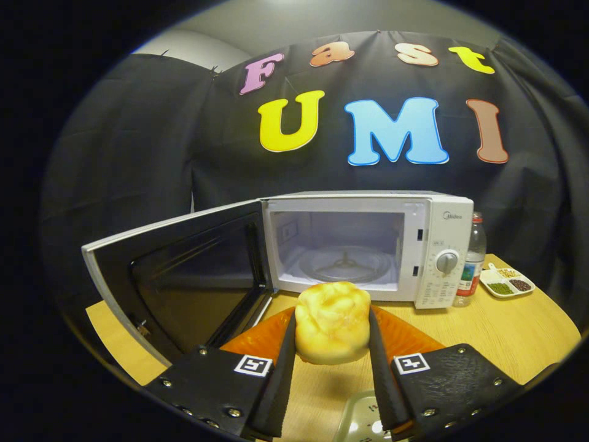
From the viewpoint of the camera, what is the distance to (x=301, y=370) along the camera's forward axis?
210 mm

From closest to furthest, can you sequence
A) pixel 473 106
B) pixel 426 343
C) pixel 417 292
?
pixel 426 343
pixel 417 292
pixel 473 106

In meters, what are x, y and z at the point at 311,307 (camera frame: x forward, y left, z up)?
(0.121, -0.009, -0.065)

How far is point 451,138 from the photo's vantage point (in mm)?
445

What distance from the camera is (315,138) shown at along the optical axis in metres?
0.673

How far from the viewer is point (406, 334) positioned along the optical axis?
7.9 cm

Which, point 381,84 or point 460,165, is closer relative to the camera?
point 460,165

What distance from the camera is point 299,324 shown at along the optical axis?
0.371ft

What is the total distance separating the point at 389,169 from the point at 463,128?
1.087ft

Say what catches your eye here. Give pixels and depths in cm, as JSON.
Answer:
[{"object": "turntable", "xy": [345, 264], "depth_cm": 46.5}, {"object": "orange plate", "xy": [408, 338], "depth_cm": 7.5}, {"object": "microwave", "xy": [365, 246], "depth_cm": 55.9}]

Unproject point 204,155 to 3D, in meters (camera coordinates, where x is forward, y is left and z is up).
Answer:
(0.921, 0.483, 0.386)

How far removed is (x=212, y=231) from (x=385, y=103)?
693 millimetres

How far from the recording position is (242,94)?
82.3 centimetres

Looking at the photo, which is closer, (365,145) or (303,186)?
(365,145)

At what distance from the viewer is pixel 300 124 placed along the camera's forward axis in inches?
27.39

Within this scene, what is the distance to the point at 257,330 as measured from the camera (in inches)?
4.02

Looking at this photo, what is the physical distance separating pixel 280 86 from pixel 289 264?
863 mm

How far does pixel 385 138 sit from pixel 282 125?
1.329 feet
